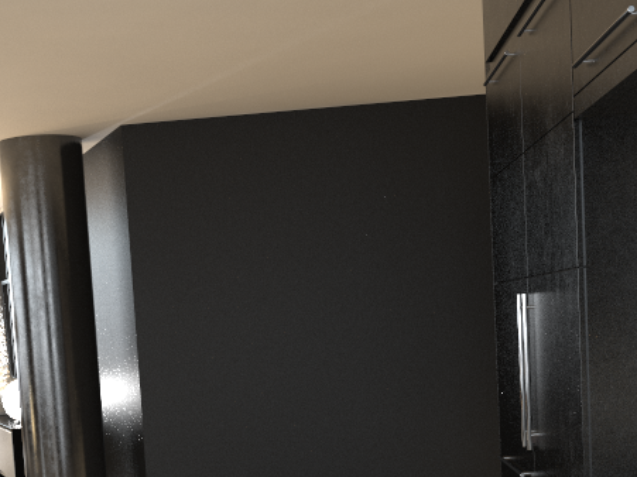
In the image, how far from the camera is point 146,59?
20.3 feet

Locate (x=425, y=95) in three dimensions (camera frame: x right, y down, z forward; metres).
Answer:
(0.63, -0.84, 7.87)

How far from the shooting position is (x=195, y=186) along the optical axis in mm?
7956

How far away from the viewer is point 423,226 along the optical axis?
7.93 metres

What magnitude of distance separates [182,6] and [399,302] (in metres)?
3.14

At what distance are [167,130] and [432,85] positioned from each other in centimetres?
166

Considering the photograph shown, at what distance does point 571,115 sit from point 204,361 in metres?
5.21

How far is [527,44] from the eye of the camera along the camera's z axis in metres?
3.50

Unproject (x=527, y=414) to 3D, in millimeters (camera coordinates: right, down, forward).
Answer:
(585, 490, 3525)

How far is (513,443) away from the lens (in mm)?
3963

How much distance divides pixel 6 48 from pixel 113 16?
2.22ft

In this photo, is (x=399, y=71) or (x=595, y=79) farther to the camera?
(x=399, y=71)

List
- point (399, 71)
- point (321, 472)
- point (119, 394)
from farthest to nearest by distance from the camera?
point (119, 394)
point (321, 472)
point (399, 71)

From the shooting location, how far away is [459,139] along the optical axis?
26.1 ft

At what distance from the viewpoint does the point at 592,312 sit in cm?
288

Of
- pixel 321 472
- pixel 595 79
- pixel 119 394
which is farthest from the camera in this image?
pixel 119 394

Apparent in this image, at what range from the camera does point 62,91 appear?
677 centimetres

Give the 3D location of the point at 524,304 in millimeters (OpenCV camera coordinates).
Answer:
(568, 186, 3544)

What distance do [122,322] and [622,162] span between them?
5.74 metres

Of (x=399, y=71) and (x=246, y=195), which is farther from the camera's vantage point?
(x=246, y=195)

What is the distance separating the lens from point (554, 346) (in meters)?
3.21

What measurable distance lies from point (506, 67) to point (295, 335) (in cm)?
421
